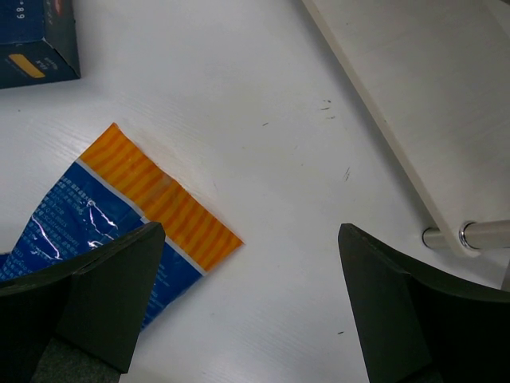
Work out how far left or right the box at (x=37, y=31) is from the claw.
left by 21.0 centimeters

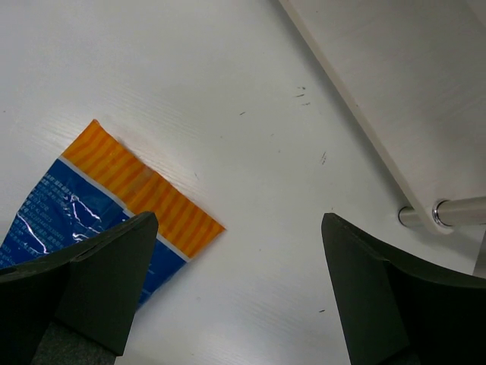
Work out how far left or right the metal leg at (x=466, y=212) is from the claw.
right by 20.5 centimeters

